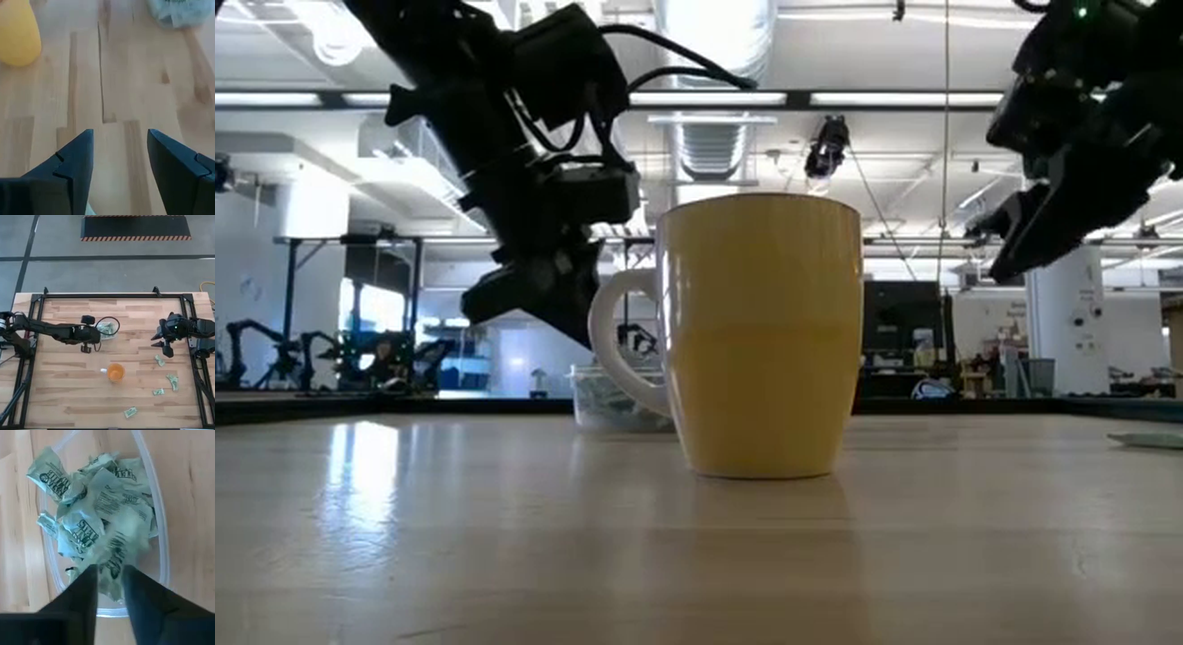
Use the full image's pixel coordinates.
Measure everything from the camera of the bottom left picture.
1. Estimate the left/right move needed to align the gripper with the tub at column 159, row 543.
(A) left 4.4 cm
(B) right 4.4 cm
(B)
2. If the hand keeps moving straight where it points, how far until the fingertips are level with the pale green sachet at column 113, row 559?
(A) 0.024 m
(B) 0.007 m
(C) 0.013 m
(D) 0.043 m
(A)
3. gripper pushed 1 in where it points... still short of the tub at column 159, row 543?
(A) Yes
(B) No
(A)
